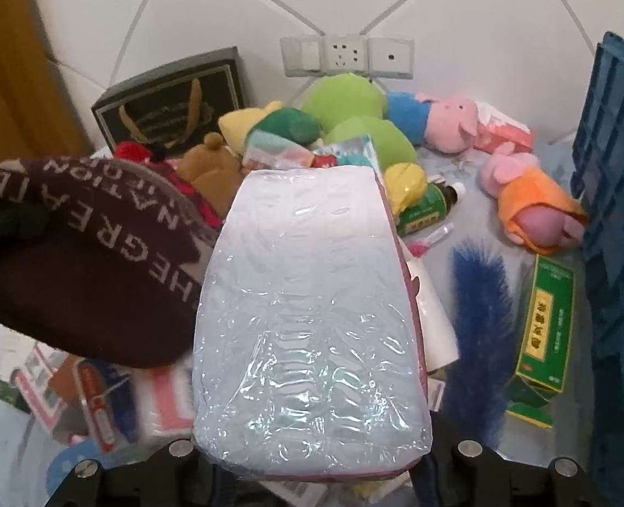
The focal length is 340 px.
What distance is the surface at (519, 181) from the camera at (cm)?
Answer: 37.6 cm.
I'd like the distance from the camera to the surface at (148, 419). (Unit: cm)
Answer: 18.5 cm.
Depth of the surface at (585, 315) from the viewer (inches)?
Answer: 12.4 in.
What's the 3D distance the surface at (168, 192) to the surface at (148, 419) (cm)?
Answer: 15.4 cm.
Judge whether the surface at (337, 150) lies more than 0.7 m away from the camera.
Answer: No.
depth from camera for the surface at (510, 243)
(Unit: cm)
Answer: 40.1 cm.
